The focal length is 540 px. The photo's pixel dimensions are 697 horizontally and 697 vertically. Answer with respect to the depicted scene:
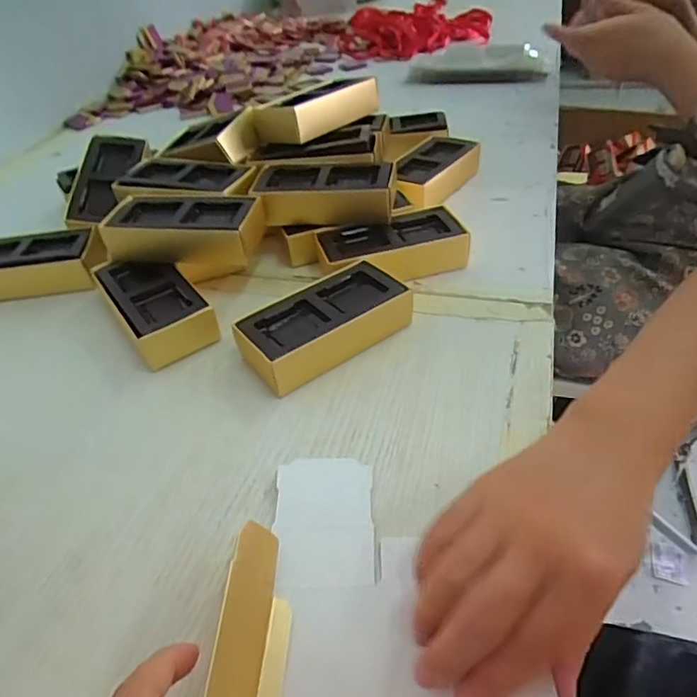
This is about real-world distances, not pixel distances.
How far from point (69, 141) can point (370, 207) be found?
552mm

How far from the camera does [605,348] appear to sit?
0.683 m

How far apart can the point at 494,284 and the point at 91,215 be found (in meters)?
0.369

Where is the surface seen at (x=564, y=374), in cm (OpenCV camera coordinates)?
(28.9, 3.5, 72.2)

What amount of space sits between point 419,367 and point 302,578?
0.157 m

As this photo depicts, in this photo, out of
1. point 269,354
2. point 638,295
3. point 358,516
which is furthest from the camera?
point 638,295

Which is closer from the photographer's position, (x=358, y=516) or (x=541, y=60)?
(x=358, y=516)

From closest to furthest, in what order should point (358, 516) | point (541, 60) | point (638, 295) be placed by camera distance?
point (358, 516), point (638, 295), point (541, 60)

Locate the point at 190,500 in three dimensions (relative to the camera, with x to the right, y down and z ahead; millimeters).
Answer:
(-88, 85, 301)

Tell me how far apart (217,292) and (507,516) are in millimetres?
311

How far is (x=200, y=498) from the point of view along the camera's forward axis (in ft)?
0.988

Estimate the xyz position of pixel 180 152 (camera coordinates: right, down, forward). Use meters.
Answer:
(-0.154, -0.179, 0.495)

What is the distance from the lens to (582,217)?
819 mm

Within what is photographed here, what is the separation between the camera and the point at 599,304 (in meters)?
0.680

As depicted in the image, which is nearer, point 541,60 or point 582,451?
point 582,451

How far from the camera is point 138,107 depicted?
0.833 metres

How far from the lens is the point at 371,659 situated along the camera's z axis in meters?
0.232

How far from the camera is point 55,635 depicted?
9.99 inches

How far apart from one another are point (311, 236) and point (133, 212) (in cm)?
14.7

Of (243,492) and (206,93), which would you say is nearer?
(243,492)

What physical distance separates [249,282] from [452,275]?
0.168 m

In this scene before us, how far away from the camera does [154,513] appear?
0.977ft

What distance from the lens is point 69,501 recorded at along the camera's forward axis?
0.309 m
